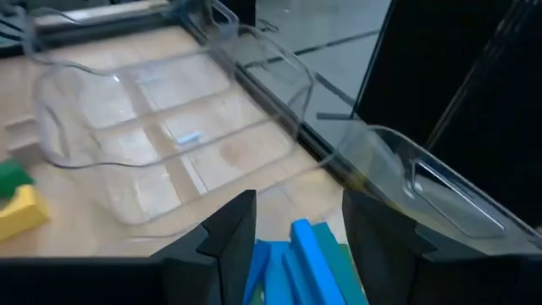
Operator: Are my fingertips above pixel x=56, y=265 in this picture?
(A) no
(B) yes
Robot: B
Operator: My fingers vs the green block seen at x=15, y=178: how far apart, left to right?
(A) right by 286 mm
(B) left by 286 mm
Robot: B
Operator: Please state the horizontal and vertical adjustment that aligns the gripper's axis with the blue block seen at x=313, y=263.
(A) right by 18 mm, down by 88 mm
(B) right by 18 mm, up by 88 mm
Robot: A
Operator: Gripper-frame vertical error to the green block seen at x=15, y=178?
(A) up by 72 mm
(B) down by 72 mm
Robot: B
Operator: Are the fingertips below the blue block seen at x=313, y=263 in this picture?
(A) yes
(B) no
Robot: B
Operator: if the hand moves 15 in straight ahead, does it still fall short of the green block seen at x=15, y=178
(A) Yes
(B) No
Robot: B
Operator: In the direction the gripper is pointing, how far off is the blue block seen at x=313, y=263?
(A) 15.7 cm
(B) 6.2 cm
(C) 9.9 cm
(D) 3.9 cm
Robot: B
